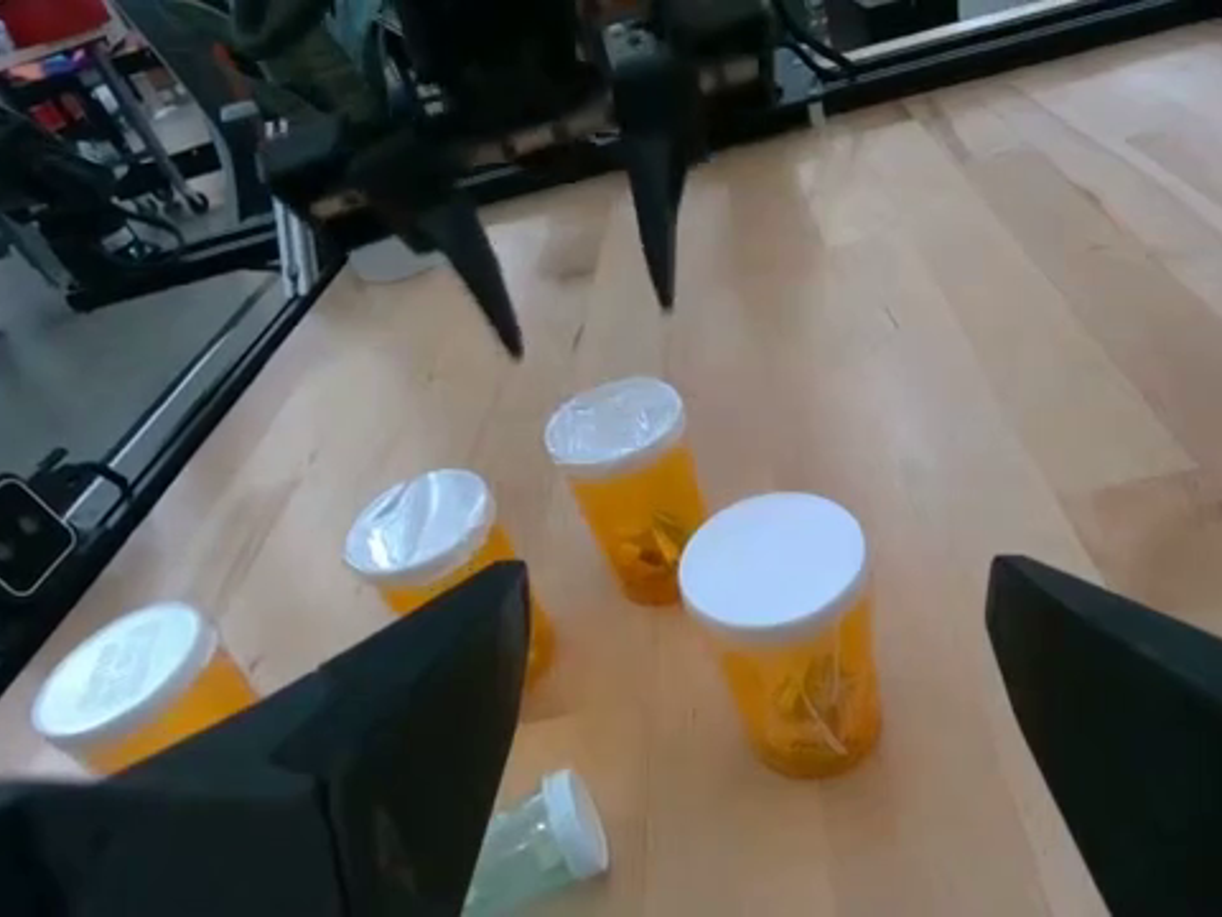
Measured across, the white cap near column 775, row 559 comes to 4.5 centimeters.
